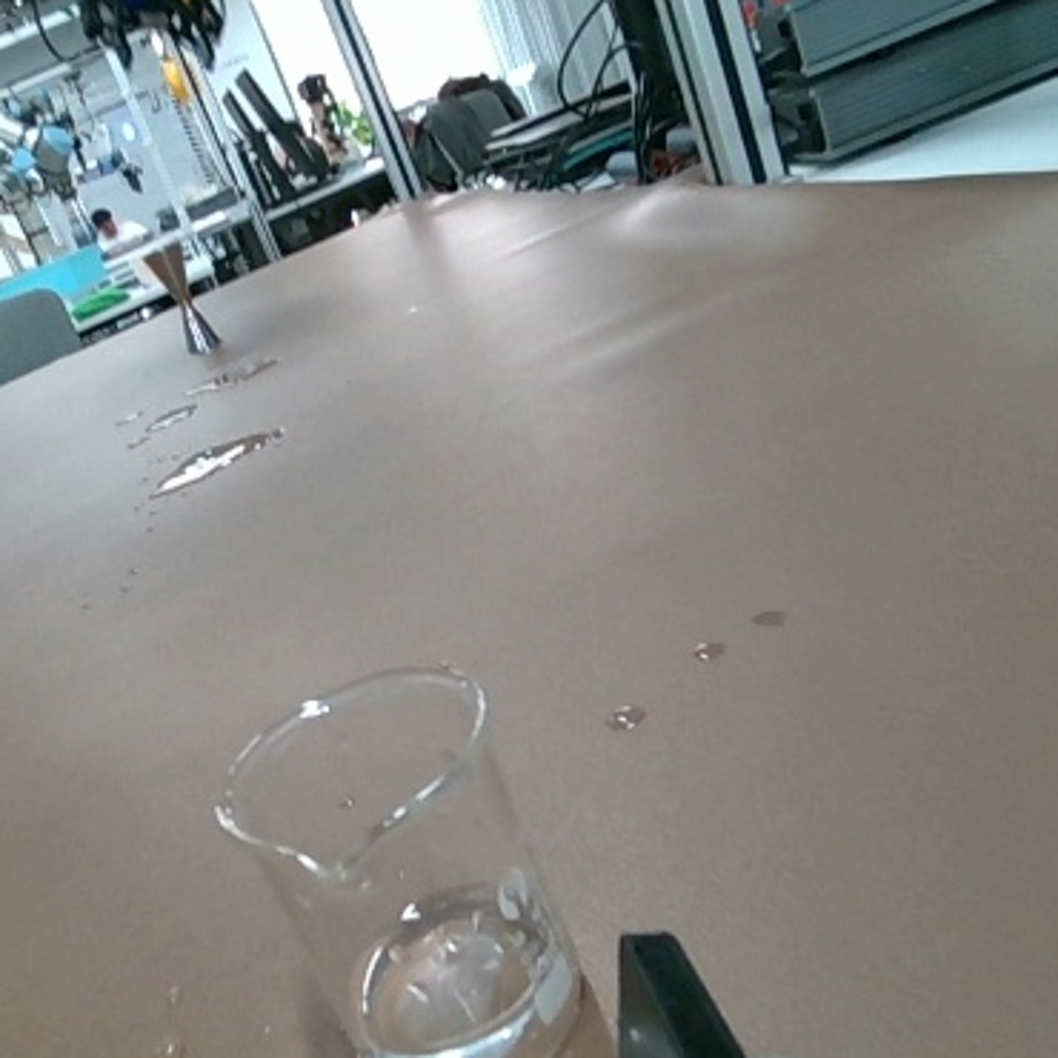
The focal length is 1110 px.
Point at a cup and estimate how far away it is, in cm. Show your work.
Pixel: (493, 967)
Edge pixels: (297, 933), (527, 853)
Apparent span = sqrt((527 - 297)^2 + (933 - 853)^2) = 244 px
Physical span ≈ 4.2 cm
Distance from the camera = focal length * physical span / apparent span = 1110 * 4.2 / 244 = 19.1 cm
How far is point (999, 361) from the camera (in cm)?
37.1
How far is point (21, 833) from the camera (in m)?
0.346
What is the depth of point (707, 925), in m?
0.203
